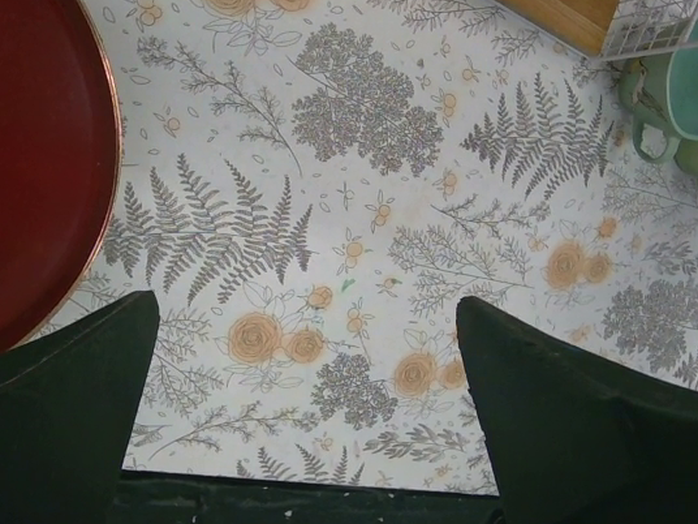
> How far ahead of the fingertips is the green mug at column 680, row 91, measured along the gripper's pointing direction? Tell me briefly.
The green mug at column 680, row 91 is 0.289 metres ahead.
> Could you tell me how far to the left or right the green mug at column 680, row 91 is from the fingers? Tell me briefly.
Maybe 0.310 metres right.
